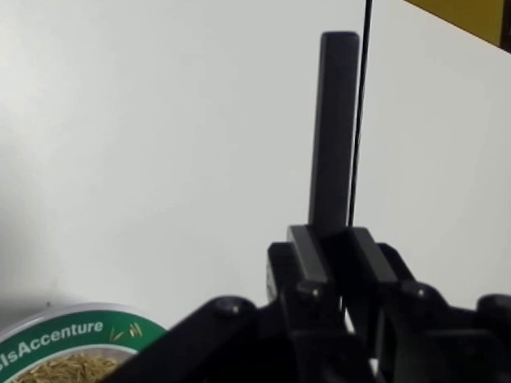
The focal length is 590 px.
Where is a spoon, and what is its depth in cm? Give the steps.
Location: (335, 133)
Opposite edges: (328, 233), (342, 32)
Size in the image = √((342 − 328)² + (233 − 32)²) = 201 px
Actual size ≈ 5.5 cm
Depth = focal length × actual size / size in the image = 590 × 5.5 / 201 = 16.1 cm
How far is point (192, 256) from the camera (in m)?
0.372
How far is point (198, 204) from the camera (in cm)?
37.0
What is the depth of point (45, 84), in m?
0.294
